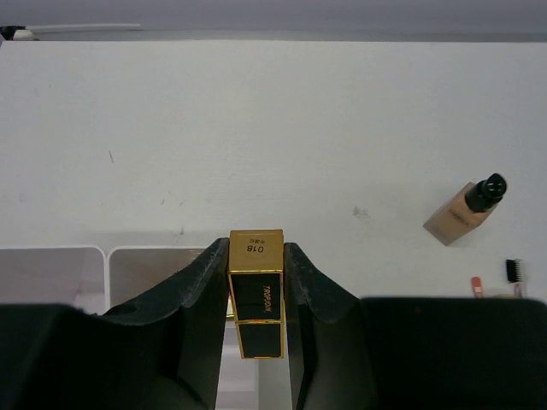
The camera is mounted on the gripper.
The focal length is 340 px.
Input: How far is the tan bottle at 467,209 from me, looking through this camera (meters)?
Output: around 0.288 m
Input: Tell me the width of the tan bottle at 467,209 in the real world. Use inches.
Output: around 1.2 in
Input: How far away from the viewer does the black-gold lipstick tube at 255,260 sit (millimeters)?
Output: around 126 mm
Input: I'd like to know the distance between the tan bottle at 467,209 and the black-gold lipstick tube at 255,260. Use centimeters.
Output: around 24.1 cm
